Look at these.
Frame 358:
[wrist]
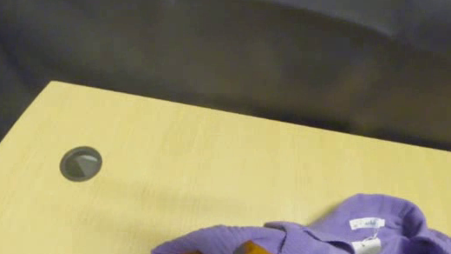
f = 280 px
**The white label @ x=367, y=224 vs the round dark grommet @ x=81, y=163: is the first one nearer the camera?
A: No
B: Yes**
B

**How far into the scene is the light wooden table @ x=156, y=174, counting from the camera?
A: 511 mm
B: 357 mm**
B

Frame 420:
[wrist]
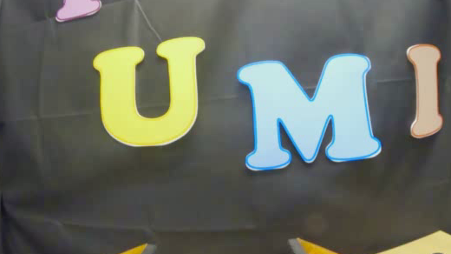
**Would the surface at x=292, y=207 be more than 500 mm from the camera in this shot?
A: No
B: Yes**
B

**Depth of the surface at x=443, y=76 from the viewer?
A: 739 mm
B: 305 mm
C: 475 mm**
A

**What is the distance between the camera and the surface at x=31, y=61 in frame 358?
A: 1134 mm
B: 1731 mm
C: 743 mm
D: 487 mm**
D

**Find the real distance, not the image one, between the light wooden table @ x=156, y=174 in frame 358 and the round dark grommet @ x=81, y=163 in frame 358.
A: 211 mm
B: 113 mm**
B

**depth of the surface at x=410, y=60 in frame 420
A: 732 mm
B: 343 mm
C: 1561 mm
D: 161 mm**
A

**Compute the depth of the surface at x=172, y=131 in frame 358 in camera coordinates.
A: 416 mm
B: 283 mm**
A

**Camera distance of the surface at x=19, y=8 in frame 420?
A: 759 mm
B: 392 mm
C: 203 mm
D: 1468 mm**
A

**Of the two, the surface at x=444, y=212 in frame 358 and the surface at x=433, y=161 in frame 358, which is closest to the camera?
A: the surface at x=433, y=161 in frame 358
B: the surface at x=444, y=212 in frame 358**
B

